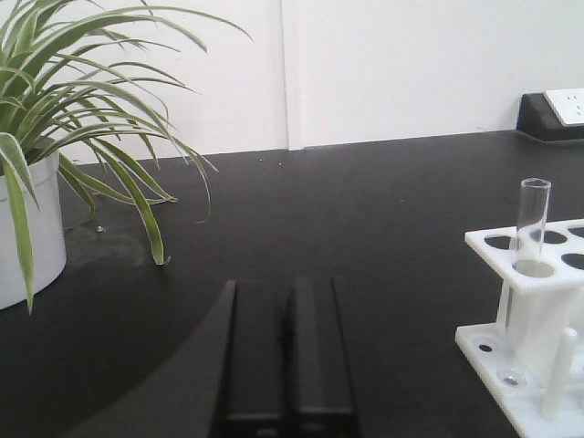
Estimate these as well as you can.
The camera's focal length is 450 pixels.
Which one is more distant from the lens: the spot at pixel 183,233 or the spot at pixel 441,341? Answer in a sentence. It would be the spot at pixel 183,233.
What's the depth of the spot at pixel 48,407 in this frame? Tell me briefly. Approximately 31.2 centimeters.
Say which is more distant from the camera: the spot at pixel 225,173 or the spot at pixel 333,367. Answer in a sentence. The spot at pixel 225,173 is further away.
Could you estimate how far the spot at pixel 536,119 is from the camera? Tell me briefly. Somewhere near 82.3 centimeters.
